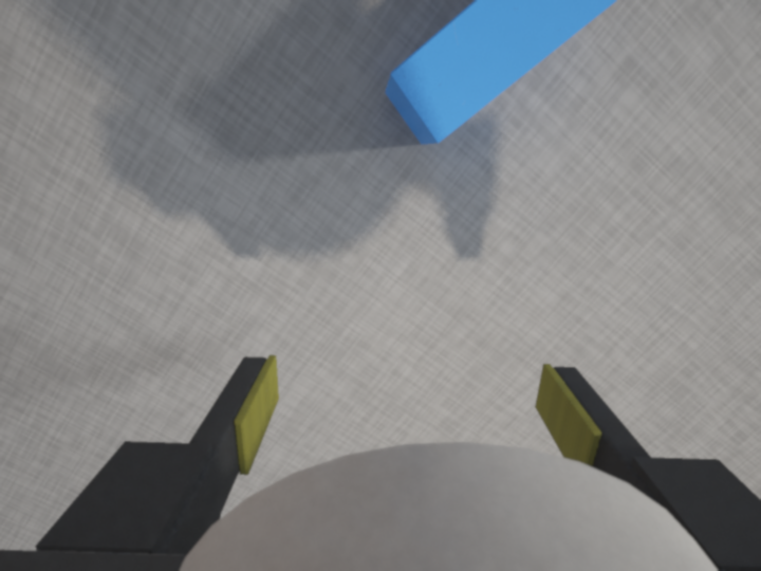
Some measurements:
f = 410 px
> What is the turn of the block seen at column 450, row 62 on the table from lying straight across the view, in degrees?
38°
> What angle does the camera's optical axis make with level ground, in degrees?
71°
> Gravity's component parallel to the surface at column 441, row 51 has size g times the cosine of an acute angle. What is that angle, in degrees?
90°
